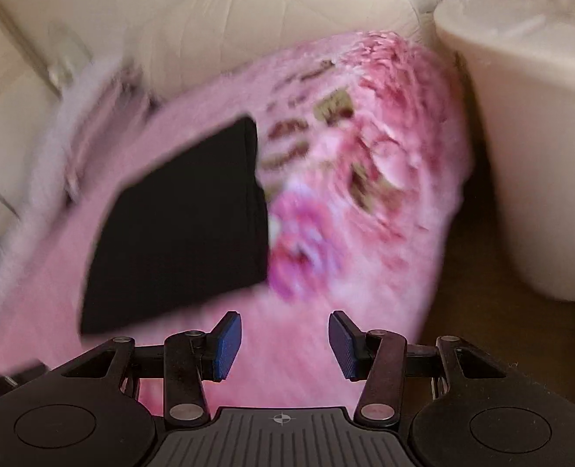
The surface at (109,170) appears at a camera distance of 34in.
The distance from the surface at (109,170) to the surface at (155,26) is 19in.
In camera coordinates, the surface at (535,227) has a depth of 17in.
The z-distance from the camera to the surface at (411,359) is 3in.
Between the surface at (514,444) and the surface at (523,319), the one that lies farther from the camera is the surface at (523,319).
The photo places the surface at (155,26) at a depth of 31in.
